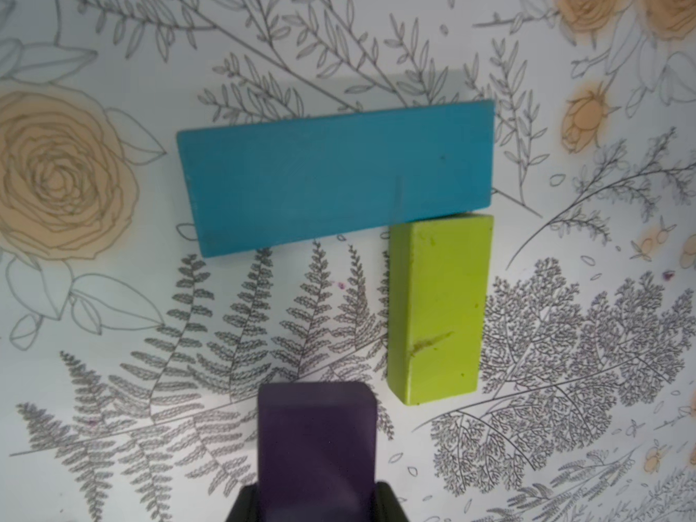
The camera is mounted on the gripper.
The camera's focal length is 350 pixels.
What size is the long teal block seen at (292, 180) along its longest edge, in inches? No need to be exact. I make the long teal block seen at (292, 180) about 3 in.
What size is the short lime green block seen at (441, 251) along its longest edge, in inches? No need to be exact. I make the short lime green block seen at (441, 251) about 2 in.
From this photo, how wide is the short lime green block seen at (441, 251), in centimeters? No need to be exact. About 3 cm across.
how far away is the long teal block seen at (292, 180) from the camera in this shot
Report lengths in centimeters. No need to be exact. It's about 9 cm away.
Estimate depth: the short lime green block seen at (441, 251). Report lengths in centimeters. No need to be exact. Estimated at 11 cm.
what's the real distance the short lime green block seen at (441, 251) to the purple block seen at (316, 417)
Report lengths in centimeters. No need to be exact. roughly 6 cm
